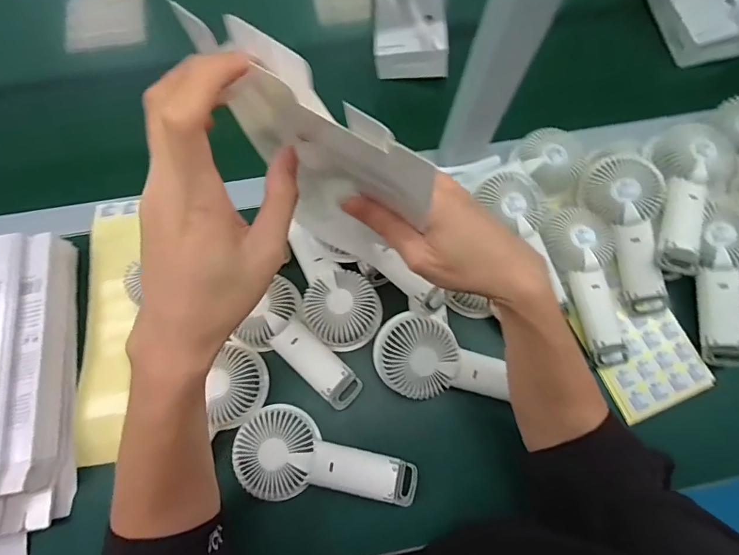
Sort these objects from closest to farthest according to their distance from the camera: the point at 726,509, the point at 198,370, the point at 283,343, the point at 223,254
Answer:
the point at 223,254 < the point at 198,370 < the point at 283,343 < the point at 726,509

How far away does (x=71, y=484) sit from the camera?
17.27 inches

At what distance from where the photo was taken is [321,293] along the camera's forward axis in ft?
1.552

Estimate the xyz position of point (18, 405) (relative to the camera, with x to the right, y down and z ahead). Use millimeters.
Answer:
(-335, 121, 409)

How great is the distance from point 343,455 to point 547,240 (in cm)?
32.7

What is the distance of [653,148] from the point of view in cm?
51.9

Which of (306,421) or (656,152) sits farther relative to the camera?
(656,152)

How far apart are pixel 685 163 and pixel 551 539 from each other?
16.41 inches

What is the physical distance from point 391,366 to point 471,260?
20.6cm

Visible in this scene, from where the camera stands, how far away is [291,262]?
0.502 m

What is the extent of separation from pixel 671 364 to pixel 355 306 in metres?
0.357

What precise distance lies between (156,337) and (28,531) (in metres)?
0.356

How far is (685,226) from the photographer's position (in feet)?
1.597

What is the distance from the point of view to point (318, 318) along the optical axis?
0.466 m

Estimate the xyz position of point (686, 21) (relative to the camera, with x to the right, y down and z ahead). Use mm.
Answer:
(439, -356, 600)

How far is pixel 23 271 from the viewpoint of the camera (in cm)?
44.1

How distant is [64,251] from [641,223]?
64.5 centimetres

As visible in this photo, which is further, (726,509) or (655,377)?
(726,509)

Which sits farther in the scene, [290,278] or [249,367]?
[290,278]

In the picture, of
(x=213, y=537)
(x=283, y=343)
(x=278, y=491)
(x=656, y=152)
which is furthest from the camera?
(x=656, y=152)

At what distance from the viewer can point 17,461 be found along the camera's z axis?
39.6cm

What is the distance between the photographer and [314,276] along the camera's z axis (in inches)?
19.06

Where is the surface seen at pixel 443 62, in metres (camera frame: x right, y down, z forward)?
(0.099, -0.292, 0.579)
